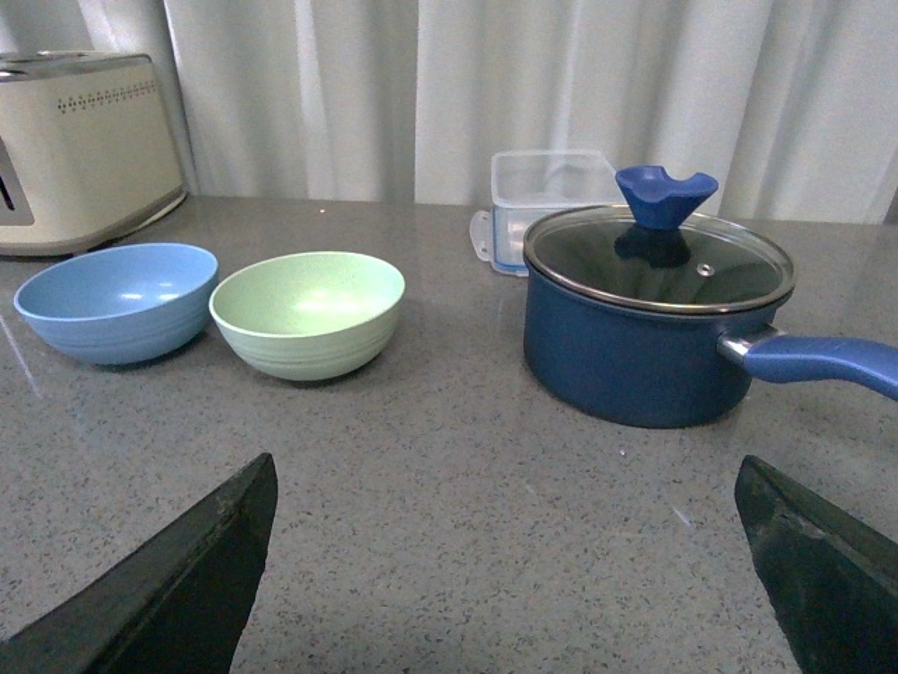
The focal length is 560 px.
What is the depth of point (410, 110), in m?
0.699
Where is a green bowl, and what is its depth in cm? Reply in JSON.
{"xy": [306, 313], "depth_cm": 44.3}
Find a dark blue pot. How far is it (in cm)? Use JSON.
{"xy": [655, 316], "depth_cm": 29.7}
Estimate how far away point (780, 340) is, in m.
0.291
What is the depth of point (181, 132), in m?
0.725
